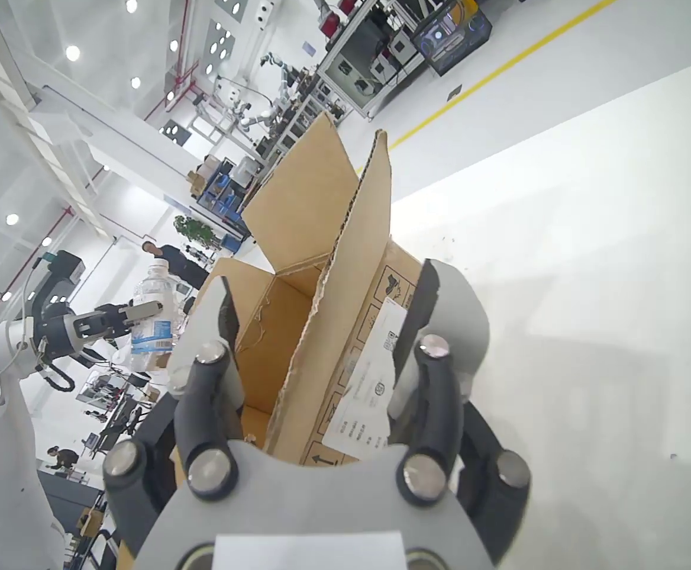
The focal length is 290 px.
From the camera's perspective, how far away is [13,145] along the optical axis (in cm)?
402.0

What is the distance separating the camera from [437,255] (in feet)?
1.438

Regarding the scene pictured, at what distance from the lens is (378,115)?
3.361 metres

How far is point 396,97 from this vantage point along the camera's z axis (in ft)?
10.293

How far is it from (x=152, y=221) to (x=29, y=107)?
318.1 cm

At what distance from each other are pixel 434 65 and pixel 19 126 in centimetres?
633.4

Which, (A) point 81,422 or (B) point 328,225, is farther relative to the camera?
(A) point 81,422

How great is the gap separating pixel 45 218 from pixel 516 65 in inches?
341.23

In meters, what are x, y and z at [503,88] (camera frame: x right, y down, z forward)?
(0.923, -1.144, 1.641)

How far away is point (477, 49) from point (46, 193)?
805.1cm

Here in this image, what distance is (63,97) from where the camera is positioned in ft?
12.985

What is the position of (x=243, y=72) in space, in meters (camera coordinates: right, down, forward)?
(-2.238, -4.614, 5.817)

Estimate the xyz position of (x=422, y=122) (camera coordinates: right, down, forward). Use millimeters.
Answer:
(607, -1309, 2292)

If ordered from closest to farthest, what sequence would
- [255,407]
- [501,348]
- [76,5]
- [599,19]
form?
[501,348], [255,407], [599,19], [76,5]

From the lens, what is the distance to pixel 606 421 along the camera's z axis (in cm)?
20.5

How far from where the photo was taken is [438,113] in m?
2.145

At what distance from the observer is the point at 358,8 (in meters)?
2.643

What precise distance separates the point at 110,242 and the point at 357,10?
7112mm

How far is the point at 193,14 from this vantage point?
536.4 cm

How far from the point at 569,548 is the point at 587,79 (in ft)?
5.630

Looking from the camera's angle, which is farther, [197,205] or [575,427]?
[197,205]

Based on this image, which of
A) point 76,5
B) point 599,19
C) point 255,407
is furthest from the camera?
point 76,5

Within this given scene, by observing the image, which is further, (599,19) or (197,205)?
(197,205)
